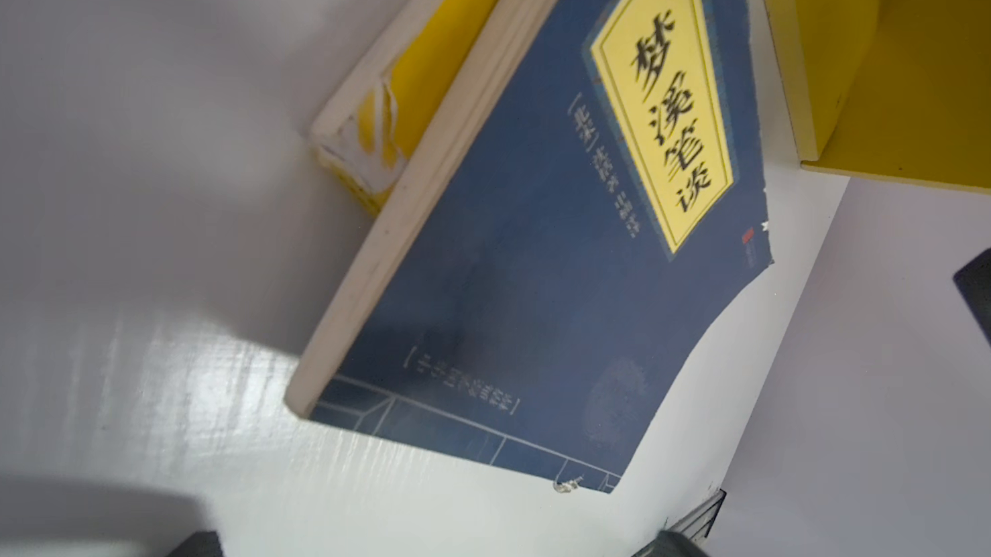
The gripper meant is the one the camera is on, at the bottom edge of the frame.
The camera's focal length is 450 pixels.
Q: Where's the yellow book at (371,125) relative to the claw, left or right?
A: left
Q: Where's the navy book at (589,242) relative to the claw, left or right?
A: right
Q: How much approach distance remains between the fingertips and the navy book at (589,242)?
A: 5.0 centimetres
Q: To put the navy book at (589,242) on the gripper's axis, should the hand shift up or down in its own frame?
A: up
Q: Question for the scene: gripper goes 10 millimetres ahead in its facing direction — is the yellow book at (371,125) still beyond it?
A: yes
